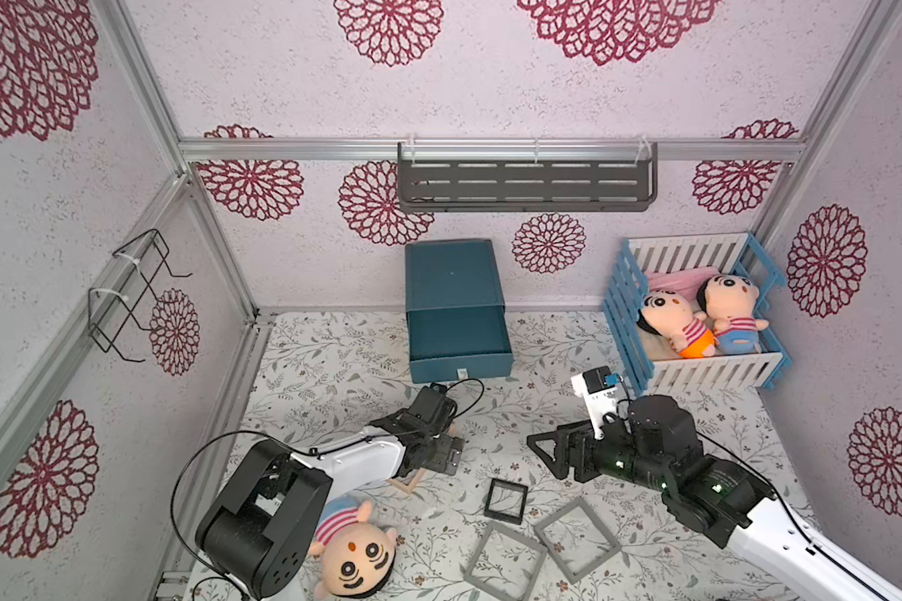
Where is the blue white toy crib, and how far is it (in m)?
(683, 311), 1.038 m
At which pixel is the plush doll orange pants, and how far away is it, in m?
(667, 314), 1.049 m
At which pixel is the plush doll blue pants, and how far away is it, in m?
(730, 299), 1.045 m
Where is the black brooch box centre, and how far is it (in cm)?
(505, 500), 93.0 cm
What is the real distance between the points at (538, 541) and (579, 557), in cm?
7.5
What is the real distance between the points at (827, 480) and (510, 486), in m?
0.598
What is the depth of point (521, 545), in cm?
87.2
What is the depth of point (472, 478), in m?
0.956
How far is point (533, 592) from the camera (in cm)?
82.3
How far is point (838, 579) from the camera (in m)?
0.454
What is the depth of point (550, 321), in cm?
122.4
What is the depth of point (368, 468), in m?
0.609
